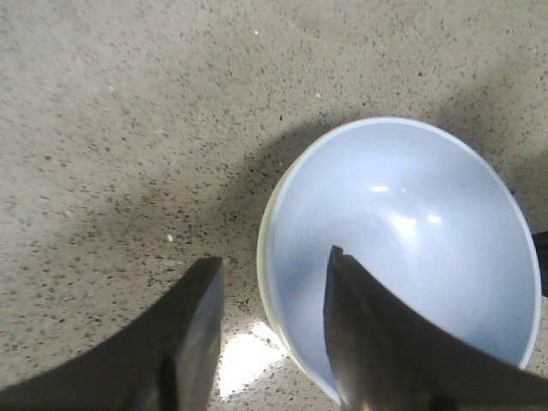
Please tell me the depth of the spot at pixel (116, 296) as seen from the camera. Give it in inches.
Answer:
9.0 inches
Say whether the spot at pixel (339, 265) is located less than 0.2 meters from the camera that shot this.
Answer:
yes
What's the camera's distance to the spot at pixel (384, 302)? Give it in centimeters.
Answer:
9.0 centimeters
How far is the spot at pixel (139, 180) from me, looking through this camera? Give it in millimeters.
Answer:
239 millimeters
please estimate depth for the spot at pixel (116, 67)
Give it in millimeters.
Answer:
246 millimeters
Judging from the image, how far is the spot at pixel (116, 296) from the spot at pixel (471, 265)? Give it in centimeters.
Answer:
19.0 centimeters
